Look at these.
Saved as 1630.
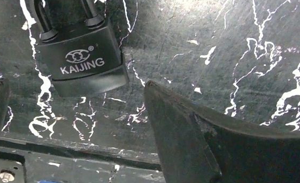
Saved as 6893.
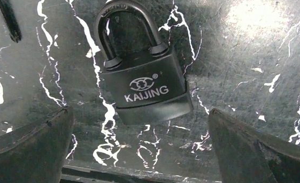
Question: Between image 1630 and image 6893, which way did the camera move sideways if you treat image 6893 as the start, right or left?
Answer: right

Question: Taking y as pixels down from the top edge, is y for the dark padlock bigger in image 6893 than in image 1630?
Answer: yes

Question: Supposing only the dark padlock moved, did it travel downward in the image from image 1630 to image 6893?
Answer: yes

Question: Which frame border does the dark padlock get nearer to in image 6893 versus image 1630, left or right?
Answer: right

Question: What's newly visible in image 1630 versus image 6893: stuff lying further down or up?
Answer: down

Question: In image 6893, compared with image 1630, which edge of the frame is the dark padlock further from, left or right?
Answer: left

